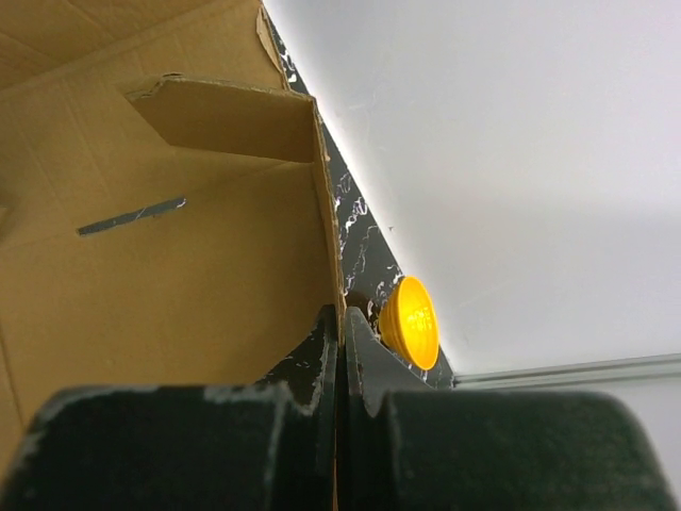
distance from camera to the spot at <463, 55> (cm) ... 51
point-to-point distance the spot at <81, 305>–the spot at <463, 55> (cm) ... 49
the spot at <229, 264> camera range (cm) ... 18
